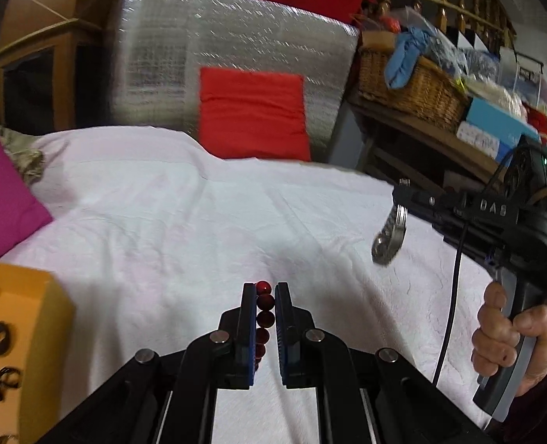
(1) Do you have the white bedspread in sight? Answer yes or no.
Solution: yes
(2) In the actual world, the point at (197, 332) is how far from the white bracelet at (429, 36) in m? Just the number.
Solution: no white bracelet visible
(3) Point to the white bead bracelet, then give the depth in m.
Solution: not visible
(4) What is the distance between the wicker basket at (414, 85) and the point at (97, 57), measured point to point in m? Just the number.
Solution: 1.133
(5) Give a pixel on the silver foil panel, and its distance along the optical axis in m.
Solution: (230, 50), 0.727 m
